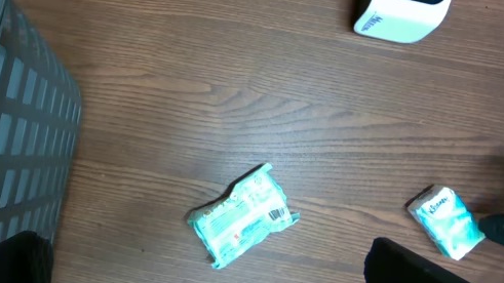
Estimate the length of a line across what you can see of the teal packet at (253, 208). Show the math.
True size ≈ 10.9 cm
Edge pixels: (203, 241), (282, 191)
Size in pixels = √((282 − 203)² + (241 − 191)²) = 93 px
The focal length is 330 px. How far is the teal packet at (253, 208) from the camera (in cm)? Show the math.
Distance from the camera = focal length × true size ÷ size in pixels = 330 × 10.9 ÷ 93 = 38.7 cm
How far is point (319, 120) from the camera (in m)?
0.43
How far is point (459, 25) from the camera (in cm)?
44.9
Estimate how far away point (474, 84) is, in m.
0.44
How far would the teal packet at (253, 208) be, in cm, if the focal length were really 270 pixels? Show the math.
Distance from the camera = focal length × true size ÷ size in pixels = 270 × 10.9 ÷ 93 = 31.6 cm
